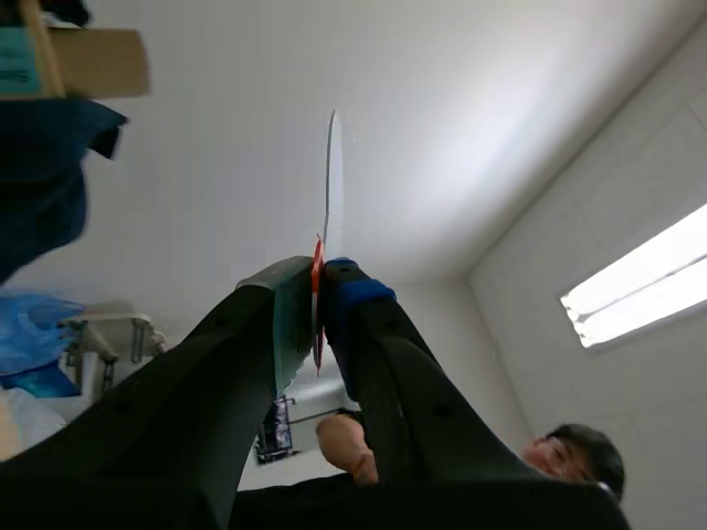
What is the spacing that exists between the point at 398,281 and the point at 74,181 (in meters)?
2.070

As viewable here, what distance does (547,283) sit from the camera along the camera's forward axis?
2.038 metres

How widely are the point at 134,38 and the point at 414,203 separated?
135.1cm

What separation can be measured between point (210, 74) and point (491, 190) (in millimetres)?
1200

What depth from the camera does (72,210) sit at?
1.902ft

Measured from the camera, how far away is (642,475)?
5.554 ft

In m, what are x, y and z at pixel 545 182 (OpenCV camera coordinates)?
(0.793, -0.343, 1.848)

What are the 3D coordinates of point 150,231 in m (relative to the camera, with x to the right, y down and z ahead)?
(-0.743, -0.110, 1.520)

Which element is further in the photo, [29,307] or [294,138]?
[29,307]

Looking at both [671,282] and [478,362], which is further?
[478,362]

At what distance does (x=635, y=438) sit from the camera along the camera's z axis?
5.558ft

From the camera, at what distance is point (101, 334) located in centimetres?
188.8

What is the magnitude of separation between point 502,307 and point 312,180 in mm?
1475

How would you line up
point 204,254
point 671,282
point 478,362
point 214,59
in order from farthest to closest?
point 478,362, point 204,254, point 671,282, point 214,59

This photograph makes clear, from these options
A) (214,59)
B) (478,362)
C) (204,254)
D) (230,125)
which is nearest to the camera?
(214,59)

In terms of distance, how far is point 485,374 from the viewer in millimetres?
2585

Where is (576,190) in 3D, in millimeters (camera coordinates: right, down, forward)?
(882, -295, 1757)

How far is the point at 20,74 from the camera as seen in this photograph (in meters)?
0.442

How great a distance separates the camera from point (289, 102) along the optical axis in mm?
1153

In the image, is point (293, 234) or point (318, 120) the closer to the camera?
point (318, 120)

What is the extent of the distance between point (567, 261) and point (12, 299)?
7.174ft

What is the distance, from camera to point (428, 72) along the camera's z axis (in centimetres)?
117.2

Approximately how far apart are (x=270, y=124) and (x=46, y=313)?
1.165m
